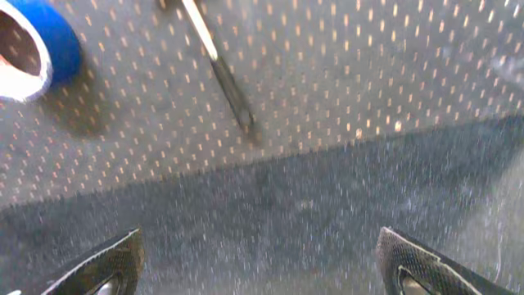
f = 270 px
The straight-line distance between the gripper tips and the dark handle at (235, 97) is 233 mm.
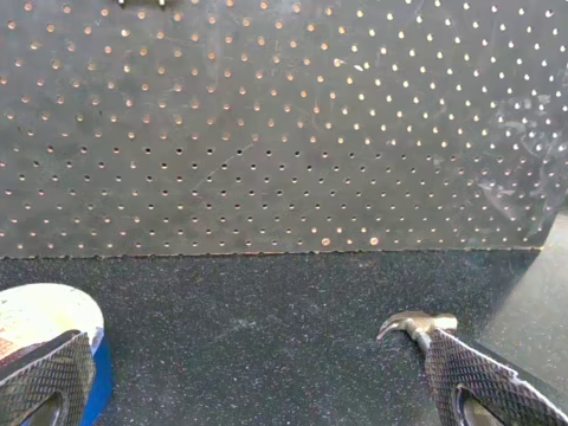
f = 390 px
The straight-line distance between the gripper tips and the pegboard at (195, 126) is 249 mm.
